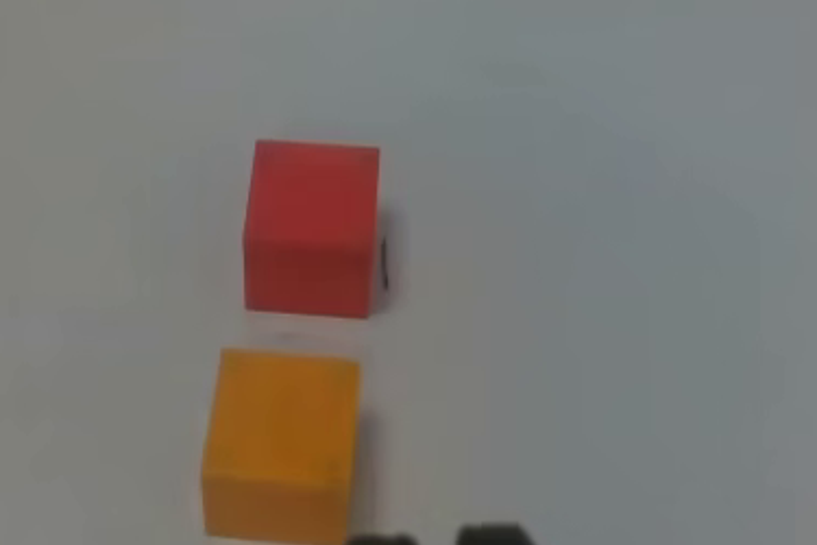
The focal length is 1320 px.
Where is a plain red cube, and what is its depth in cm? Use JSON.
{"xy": [312, 212], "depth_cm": 40.7}
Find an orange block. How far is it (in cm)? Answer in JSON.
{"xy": [282, 434], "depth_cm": 36.2}
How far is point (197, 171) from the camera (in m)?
0.472
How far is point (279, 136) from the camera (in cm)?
48.5
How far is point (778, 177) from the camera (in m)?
0.488
